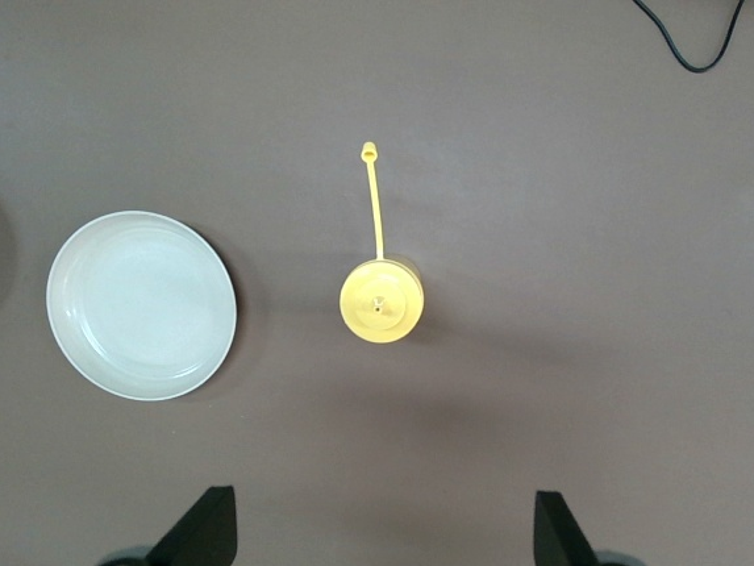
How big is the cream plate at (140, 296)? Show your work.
True size ≈ 19.7 cm
Edges: (71, 236), (210, 374)
Size in pixels = √((210 - 71)² + (374 - 236)²) = 196 px
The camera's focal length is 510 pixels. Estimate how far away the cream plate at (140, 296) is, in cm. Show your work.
Depth = focal length · true size / size in pixels = 510 · 19.7 / 196 = 51.3 cm
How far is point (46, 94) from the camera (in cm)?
51.7
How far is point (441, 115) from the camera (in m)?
0.515
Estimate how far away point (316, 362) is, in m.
0.554
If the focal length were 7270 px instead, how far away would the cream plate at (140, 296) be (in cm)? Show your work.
Depth = focal length · true size / size in pixels = 7270 · 19.7 / 196 = 730.7 cm
